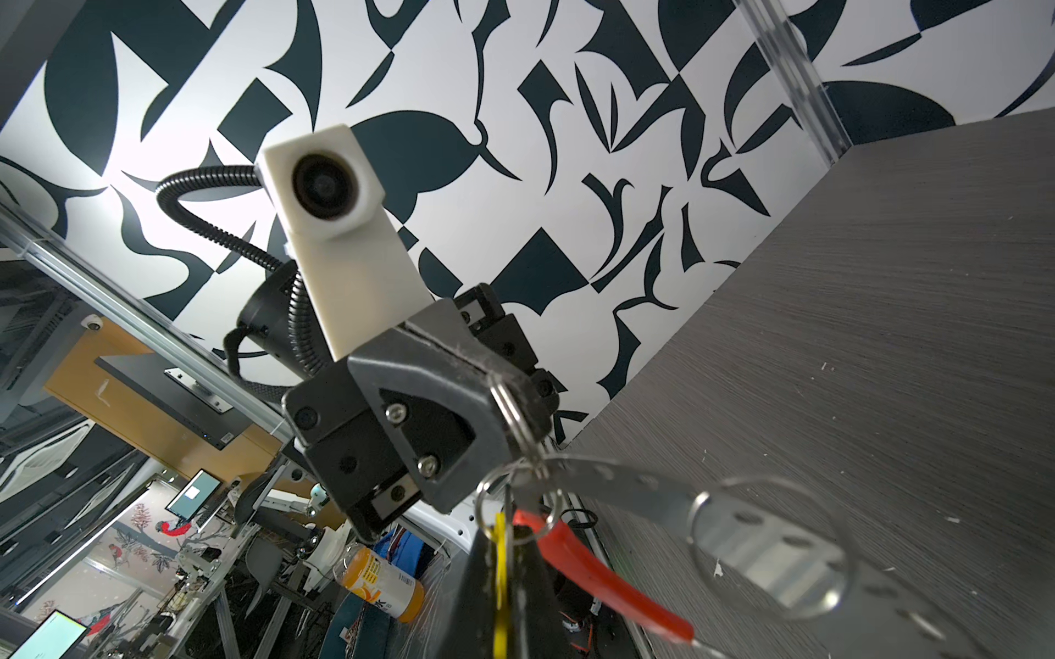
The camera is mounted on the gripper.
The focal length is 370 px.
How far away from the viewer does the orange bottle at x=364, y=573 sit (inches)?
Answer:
26in.
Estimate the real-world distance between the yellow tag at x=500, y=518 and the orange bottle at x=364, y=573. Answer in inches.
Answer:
Roughly 28in.
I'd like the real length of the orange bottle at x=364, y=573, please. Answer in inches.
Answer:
I'd say 7in.
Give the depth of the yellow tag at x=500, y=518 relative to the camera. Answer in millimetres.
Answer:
91mm or so.
